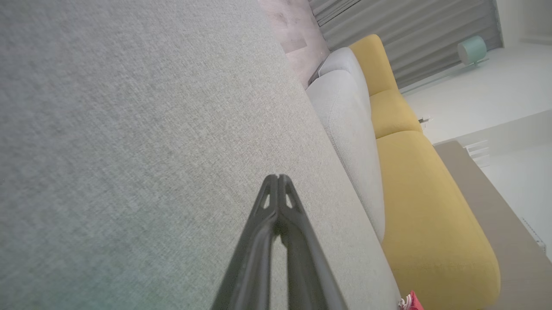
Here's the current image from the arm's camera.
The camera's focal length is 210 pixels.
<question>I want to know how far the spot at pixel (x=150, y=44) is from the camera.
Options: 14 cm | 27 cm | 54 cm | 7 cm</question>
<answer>14 cm</answer>
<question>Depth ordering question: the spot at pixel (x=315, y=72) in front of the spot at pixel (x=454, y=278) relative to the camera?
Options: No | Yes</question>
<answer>No</answer>
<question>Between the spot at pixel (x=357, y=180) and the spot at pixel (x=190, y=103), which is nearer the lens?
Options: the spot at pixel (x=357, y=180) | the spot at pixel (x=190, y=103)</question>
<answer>the spot at pixel (x=190, y=103)</answer>
